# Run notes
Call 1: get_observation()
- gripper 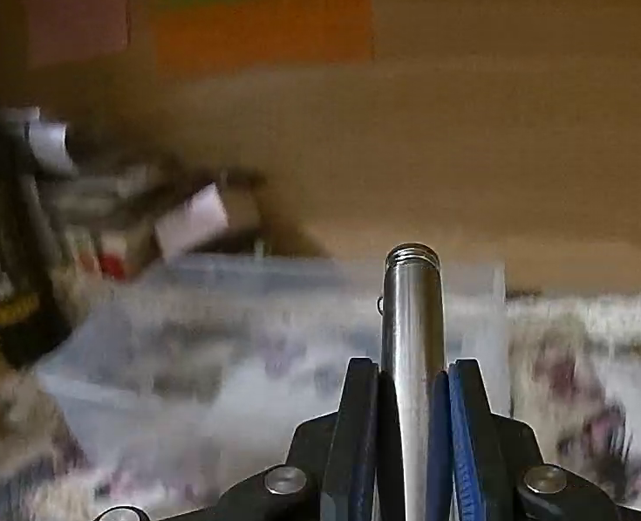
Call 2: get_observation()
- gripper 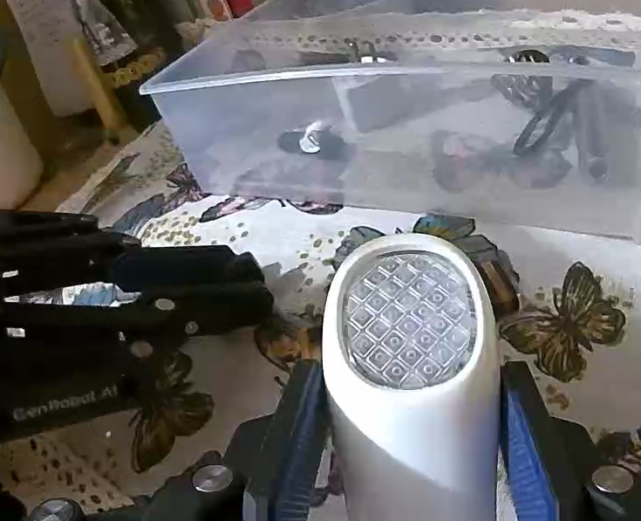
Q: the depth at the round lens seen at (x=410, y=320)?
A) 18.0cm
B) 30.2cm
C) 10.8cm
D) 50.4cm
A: C) 10.8cm
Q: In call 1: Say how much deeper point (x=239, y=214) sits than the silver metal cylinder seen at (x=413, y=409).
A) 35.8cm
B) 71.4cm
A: A) 35.8cm
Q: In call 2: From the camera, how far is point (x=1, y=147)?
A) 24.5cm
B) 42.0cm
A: B) 42.0cm
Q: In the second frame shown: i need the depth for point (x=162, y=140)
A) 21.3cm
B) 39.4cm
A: B) 39.4cm
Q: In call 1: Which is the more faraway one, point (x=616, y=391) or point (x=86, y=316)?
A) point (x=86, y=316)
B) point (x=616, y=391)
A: A) point (x=86, y=316)
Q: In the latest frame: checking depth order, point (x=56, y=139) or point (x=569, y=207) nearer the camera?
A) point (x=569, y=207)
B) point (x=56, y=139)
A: A) point (x=569, y=207)
